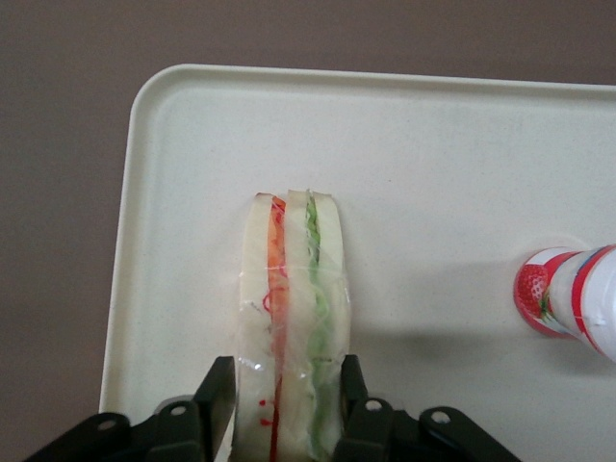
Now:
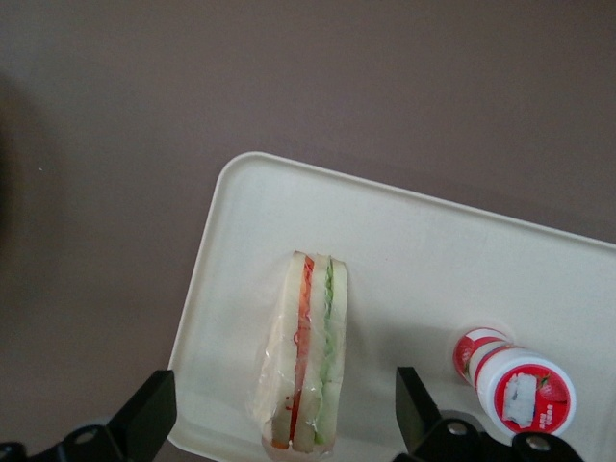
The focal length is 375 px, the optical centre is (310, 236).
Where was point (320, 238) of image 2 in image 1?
[290, 169]
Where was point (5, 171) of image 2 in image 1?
out of view
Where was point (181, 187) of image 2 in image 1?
[85, 140]
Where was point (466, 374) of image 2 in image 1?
[546, 318]
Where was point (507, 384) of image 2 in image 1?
out of view
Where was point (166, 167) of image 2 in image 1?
[60, 119]
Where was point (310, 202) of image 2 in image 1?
[267, 123]
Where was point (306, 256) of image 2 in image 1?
[274, 196]
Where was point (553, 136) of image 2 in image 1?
out of view
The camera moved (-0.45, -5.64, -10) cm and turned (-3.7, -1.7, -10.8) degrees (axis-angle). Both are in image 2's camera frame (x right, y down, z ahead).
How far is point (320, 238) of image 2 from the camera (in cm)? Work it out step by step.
In image 1: (290, 169)
Lens distortion: small
With the camera's turn undone = (290, 169) rotated by (3.7, 1.7, 10.8) degrees = (316, 142)
Parallax in y = 142 - 238 = -96 px
Pixels from centre = 142 - 236 = -94 px
Depth = (focal length × move down - pixels from centre × move ahead) / parallax = (375 × (-5.64) - (-94) × (-10)) / (-96) = (-2115 - 940) / (-96) = -3055 / (-96) = 31.8 cm
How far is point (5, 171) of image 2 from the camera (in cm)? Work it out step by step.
In image 1: out of view, so can't triangulate
Depth by eye ≈ 34.7 cm
